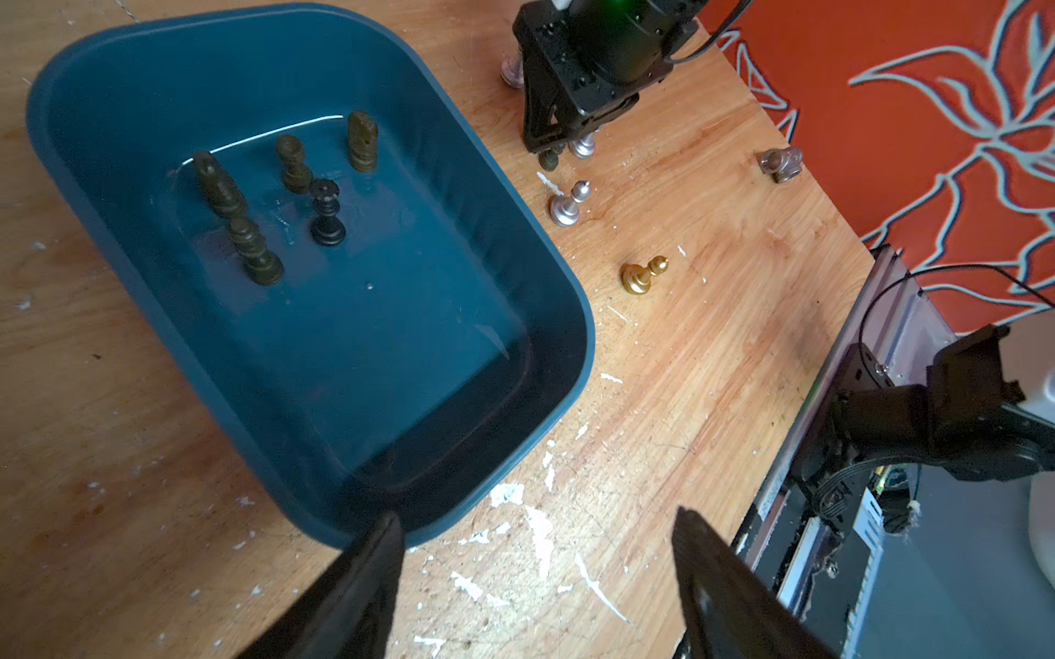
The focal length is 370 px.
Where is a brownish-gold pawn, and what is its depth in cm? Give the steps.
Location: (639, 275)
Opposite edges: (622, 282), (665, 271)
Apparent size = √((665 - 622)² + (282 - 271)²) = 44 px
Real size ≈ 3.5 cm
Distance = focal length × real size / apparent size = 370 × 3.5 / 44 = 29.4 cm
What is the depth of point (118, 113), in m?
0.170
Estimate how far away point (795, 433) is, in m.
0.334
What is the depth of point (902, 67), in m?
0.430
